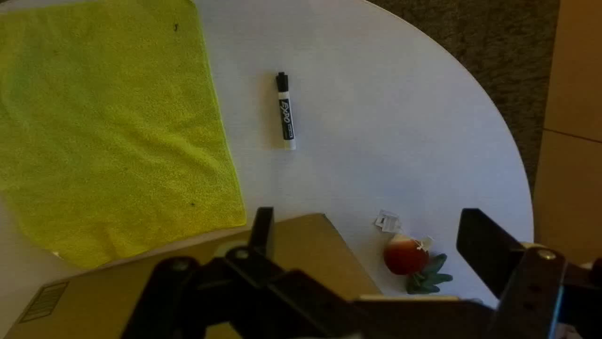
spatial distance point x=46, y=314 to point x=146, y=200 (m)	0.20
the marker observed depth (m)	0.54
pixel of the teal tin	not in this picture
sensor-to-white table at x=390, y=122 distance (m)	0.60
